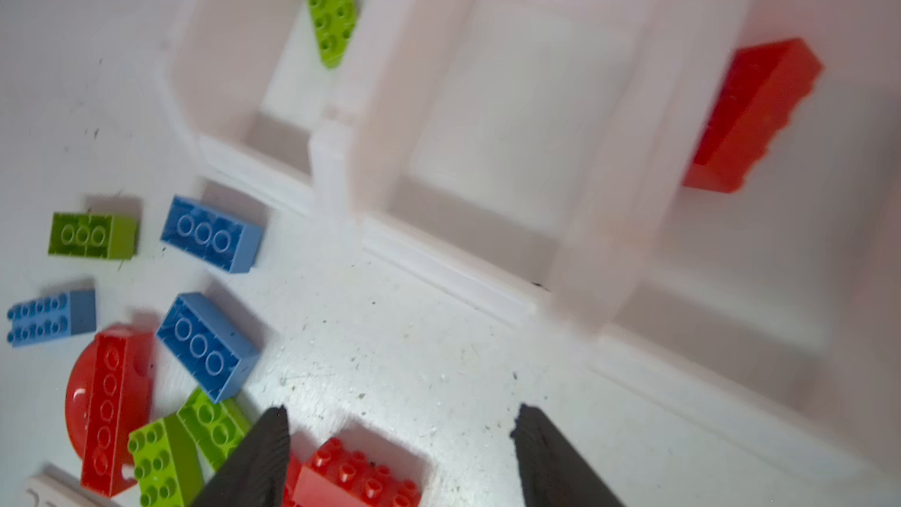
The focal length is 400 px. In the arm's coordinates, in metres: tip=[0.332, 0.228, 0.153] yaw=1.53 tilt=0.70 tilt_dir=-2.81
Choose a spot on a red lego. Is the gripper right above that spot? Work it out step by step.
Red lego: pixel (774, 72)
Spot straight below the gripper: (466, 341)
Gap right in the image ~ 0.140 m
Gap up in the image ~ 0.112 m
Image right, in the arm's axes = (cos(yaw), sin(yaw)) = (cos(1.53), sin(1.53)) = (0.041, 0.999)
Image up, in the arm's axes = (-sin(yaw), cos(yaw)) = (-0.999, 0.041)
Move = gap right * image right + gap up * image up = 0.140 * (0.041, 0.999) + 0.112 * (-0.999, 0.041) = (-0.106, 0.144) m
Goal = tip + move = (0.332, 0.228) + (-0.106, 0.144) = (0.226, 0.372) m
Length of the move = sqrt((-0.106)**2 + 0.144**2) = 0.179 m
Lined up (within 0.02 m)? 0.179 >= 0.02, so no
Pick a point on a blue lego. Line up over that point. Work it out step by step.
Blue lego: pixel (51, 317)
Spot straight below the gripper: (466, 341)
Gap right in the image ~ -0.311 m
Gap up in the image ~ 0.008 m
Image right, in the arm's axes = (cos(yaw), sin(yaw)) = (cos(1.53), sin(1.53)) = (0.041, 0.999)
Image up, in the arm's axes = (-sin(yaw), cos(yaw)) = (-0.999, 0.041)
Move = gap right * image right + gap up * image up = -0.311 * (0.041, 0.999) + 0.008 * (-0.999, 0.041) = (-0.021, -0.310) m
Goal = tip + move = (0.332, 0.228) + (-0.021, -0.310) = (0.311, -0.082) m
Length of the move = sqrt((-0.021)**2 + (-0.310)**2) = 0.311 m
Lined up before moving (within 0.02 m)? 0.311 >= 0.02, so no
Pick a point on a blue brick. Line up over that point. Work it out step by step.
Blue brick: pixel (201, 337)
Spot straight below the gripper: (466, 341)
Gap right in the image ~ -0.168 m
Gap up in the image ~ 0.000 m
Image right, in the arm's axes = (cos(yaw), sin(yaw)) = (cos(1.53), sin(1.53)) = (0.041, 0.999)
Image up, in the arm's axes = (-sin(yaw), cos(yaw)) = (-0.999, 0.041)
Move = gap right * image right + gap up * image up = -0.168 * (0.041, 0.999) + 0.000 * (-0.999, 0.041) = (-0.007, -0.168) m
Goal = tip + move = (0.332, 0.228) + (-0.007, -0.168) = (0.325, 0.060) m
Length of the move = sqrt((-0.007)**2 + (-0.168)**2) = 0.168 m
Lined up before moving (within 0.02 m)? 0.168 >= 0.02, so no
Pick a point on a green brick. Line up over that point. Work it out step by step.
Green brick: pixel (169, 477)
Spot straight below the gripper: (466, 341)
Gap right in the image ~ -0.193 m
Gap up in the image ~ -0.084 m
Image right, in the arm's axes = (cos(yaw), sin(yaw)) = (cos(1.53), sin(1.53)) = (0.041, 0.999)
Image up, in the arm's axes = (-sin(yaw), cos(yaw)) = (-0.999, 0.041)
Move = gap right * image right + gap up * image up = -0.193 * (0.041, 0.999) + (-0.084) * (-0.999, 0.041) = (0.076, -0.196) m
Goal = tip + move = (0.332, 0.228) + (0.076, -0.196) = (0.408, 0.032) m
Length of the move = sqrt(0.076**2 + (-0.196)**2) = 0.210 m
Lined up before moving (within 0.02 m)? 0.210 >= 0.02, so no
